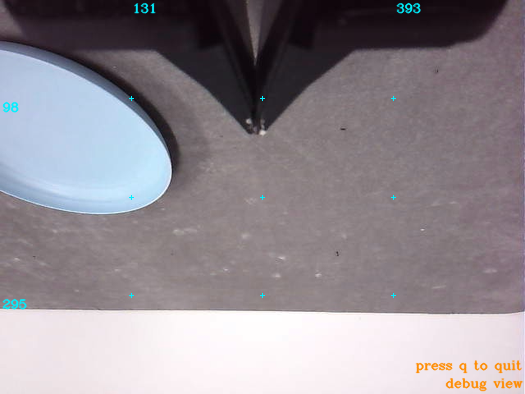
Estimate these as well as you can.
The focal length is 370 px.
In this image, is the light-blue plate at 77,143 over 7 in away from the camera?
yep

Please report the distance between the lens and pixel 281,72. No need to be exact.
3 in

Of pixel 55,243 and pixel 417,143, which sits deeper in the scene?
pixel 55,243

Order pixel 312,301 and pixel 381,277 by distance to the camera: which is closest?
pixel 381,277

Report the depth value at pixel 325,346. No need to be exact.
28 in

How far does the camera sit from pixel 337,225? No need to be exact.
17 in

